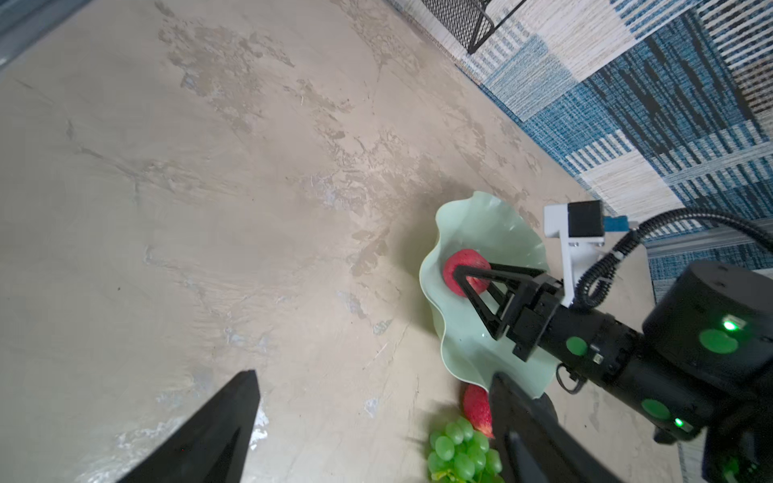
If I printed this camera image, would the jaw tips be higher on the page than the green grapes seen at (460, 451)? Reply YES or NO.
YES
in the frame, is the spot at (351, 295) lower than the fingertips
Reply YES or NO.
NO
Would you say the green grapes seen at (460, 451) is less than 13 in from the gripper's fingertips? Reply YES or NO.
YES
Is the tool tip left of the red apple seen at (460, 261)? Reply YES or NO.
YES
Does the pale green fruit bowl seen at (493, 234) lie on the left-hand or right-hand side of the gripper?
right
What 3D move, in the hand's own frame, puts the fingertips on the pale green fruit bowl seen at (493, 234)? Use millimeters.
172 mm to the right, then 81 mm down, then 271 mm forward
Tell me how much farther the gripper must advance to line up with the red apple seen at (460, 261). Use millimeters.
roughly 207 mm
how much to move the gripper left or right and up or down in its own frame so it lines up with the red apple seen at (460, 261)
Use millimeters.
106 mm to the right, then 80 mm down
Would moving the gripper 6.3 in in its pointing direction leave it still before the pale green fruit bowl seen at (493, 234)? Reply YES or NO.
YES
